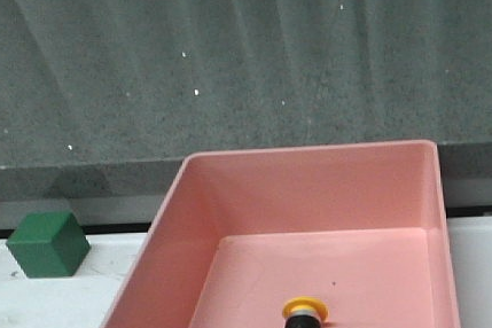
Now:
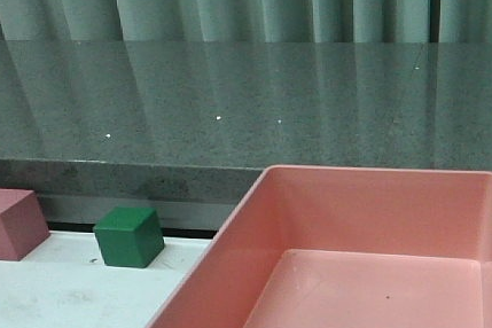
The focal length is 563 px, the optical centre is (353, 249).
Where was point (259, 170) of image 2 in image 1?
[179, 160]
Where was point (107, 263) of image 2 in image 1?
[29, 276]
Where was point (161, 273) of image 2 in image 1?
[89, 281]
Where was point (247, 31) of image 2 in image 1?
out of view
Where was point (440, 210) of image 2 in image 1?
[379, 184]
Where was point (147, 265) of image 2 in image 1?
[73, 273]
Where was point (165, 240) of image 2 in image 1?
[89, 239]
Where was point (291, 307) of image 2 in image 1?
[235, 308]
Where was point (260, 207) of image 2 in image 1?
[186, 204]
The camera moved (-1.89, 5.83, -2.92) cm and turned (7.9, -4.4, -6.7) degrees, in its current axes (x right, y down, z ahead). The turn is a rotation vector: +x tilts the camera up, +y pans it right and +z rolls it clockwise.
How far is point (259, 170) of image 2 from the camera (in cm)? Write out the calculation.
Match in image 1: (179, 160)
Lens distortion: small
Without the rotation = (179, 160) rotated by (-7.9, 4.4, 6.7) degrees = (234, 223)
Disparity in y = 223 - 170 = 53 px
Pixels from centre = 223 - 249 = -26 px
Depth = (focal length * move down - pixels from centre * move ahead) / disparity = (563 * 5.83 - (-26) * (-2.92)) / 53 = (3282.29 - 75.92) / 53 = 3206.37 / 53 = 60.5 cm
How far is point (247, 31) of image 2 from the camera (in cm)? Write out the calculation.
Match in image 1: out of view, so can't triangulate
Depth ~ 121.4 cm
